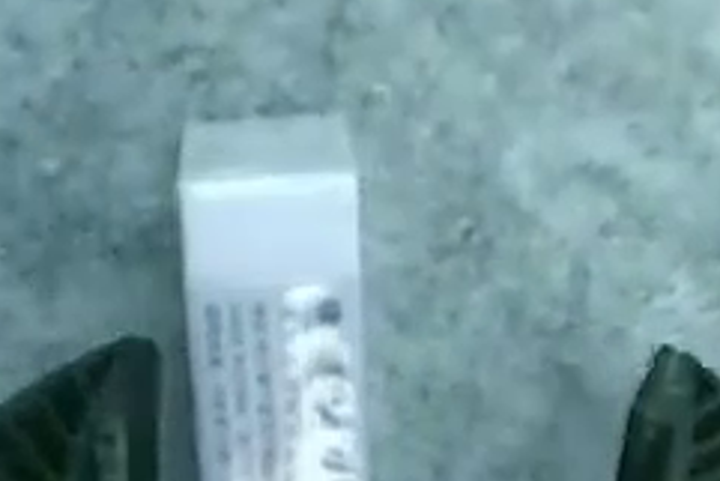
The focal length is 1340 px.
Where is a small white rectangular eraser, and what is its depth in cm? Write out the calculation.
Pixel: (279, 425)
Opposite edges: (198, 436), (363, 429)
Size in the image = sqrt((363 - 198)^2 + (436 - 429)^2) = 165 px
Actual size ≈ 1.5 cm
Distance from the camera = focal length * actual size / size in the image = 1340 * 1.5 / 165 = 12.2 cm
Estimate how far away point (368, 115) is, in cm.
12.5
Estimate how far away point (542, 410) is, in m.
0.135
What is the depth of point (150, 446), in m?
0.121
